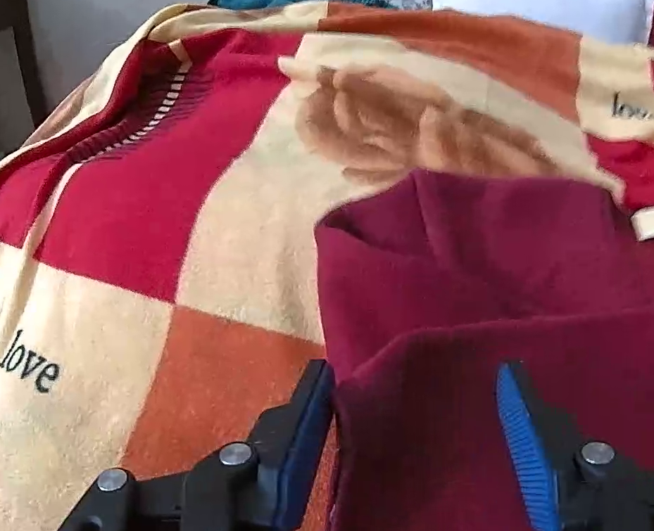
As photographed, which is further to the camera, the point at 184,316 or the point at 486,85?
the point at 486,85

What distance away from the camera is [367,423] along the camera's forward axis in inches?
4.65

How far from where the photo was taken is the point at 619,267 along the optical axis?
163 mm

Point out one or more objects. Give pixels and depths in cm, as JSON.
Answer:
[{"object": "dark red fleece garment", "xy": [631, 346], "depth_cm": 13.3}]

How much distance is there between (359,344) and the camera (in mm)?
144

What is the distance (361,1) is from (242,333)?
0.637 m

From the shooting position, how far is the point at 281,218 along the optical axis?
0.647ft

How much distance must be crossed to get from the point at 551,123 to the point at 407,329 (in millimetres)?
252

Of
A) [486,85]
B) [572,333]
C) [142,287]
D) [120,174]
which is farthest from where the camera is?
[486,85]

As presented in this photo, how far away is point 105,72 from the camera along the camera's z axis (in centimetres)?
33.8

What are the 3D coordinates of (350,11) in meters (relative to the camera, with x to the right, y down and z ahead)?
(0.012, -0.237, 0.357)

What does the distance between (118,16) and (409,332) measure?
55.29 inches

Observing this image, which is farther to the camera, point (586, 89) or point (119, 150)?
point (586, 89)

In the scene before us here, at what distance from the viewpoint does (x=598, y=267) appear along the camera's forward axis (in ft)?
0.531

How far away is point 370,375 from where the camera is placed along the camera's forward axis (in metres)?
0.125

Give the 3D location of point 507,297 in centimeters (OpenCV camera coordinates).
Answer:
(6.7, 1.2, 15.2)

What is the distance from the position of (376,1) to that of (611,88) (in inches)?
17.57

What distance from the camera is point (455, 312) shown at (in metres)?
0.142
